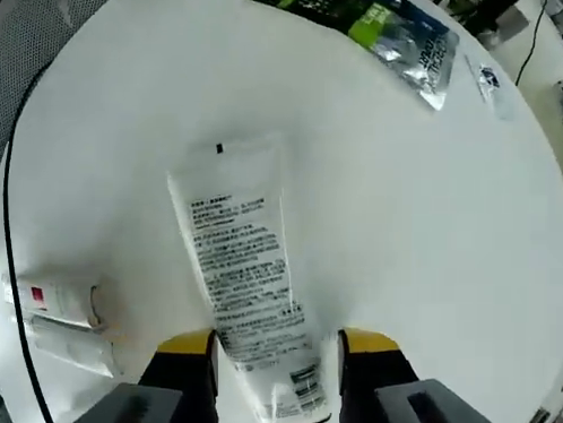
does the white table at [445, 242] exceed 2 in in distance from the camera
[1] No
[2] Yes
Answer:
2
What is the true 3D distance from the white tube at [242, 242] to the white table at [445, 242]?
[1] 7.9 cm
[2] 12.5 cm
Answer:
2
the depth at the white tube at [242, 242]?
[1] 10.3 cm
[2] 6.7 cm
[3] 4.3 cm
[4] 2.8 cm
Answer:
1
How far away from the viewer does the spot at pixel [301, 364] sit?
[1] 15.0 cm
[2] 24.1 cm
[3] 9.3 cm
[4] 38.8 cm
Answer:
3
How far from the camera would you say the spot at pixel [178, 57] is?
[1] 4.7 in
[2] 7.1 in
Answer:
1
